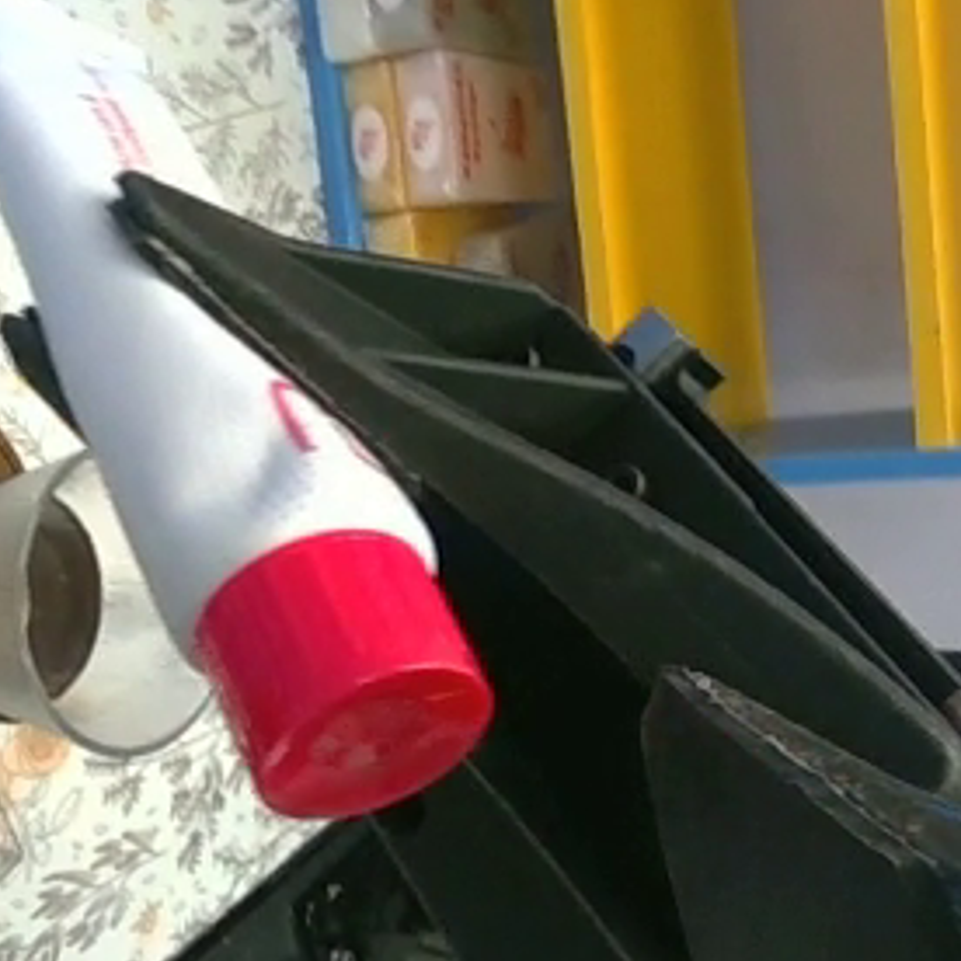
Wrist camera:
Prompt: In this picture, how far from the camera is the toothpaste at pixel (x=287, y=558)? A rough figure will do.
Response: Approximately 14 cm.

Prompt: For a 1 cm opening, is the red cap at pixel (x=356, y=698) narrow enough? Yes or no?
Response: No.

